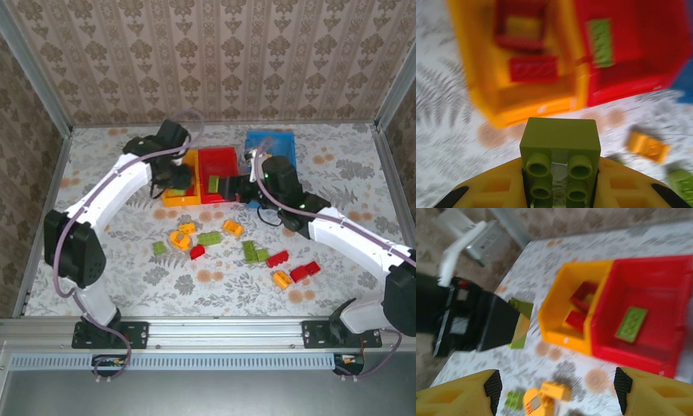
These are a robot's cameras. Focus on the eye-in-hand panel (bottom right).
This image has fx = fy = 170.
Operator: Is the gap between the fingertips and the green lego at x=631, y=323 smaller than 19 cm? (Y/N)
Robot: N.
